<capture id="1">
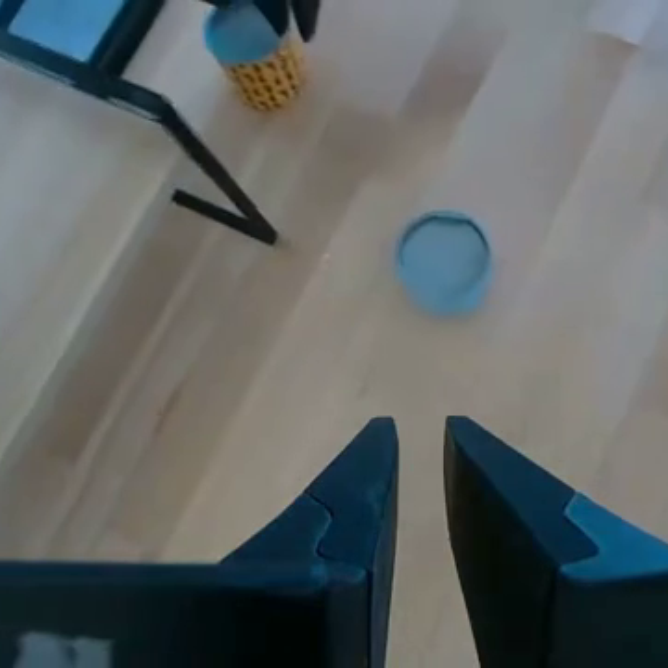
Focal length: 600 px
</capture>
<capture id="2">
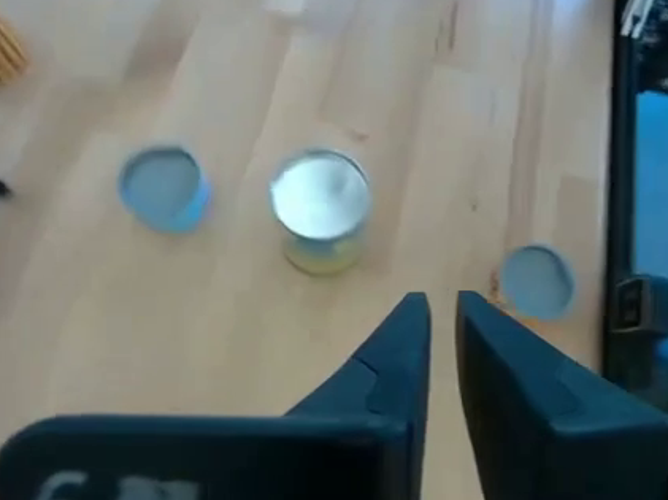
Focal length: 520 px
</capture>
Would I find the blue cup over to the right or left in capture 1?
Right.

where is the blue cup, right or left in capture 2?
Left.

